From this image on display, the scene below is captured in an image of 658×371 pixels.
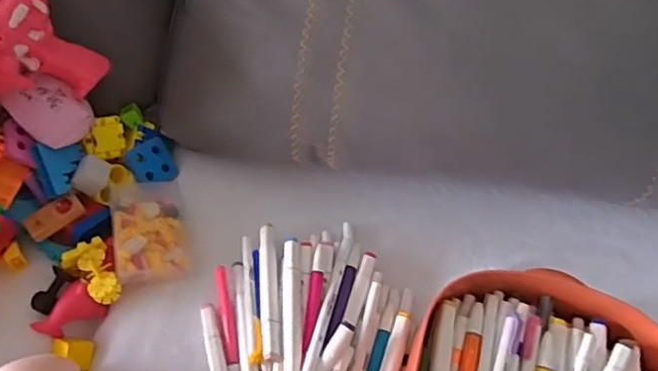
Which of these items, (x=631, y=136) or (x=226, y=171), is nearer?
(x=631, y=136)

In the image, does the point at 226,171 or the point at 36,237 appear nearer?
the point at 36,237

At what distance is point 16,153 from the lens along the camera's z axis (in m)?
0.613

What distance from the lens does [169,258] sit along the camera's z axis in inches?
24.57

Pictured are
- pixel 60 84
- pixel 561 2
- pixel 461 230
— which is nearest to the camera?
pixel 561 2

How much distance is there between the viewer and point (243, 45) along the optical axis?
2.139 feet

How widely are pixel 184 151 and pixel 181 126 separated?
0.109 ft

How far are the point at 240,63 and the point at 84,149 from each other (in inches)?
7.88

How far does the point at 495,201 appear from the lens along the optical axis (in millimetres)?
704

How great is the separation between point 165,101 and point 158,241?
0.168 metres

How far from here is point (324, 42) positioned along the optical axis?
1.982ft

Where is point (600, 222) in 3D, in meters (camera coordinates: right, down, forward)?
(0.300, 0.040, 0.706)

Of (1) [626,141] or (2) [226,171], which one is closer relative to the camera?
(1) [626,141]

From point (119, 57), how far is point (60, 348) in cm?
32.9

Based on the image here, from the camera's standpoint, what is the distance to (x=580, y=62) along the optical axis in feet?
1.888

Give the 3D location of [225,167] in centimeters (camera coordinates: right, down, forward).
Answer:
(-12.4, -2.1, 70.3)

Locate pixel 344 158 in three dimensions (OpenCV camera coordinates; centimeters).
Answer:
(1.6, -2.8, 63.7)

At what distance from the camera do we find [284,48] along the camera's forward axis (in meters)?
0.648

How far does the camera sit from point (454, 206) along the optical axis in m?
0.698

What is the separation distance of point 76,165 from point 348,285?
1.057ft

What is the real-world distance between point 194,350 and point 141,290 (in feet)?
0.286

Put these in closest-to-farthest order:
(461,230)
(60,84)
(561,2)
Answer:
(561,2), (60,84), (461,230)

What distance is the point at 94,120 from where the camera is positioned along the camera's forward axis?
2.146 ft
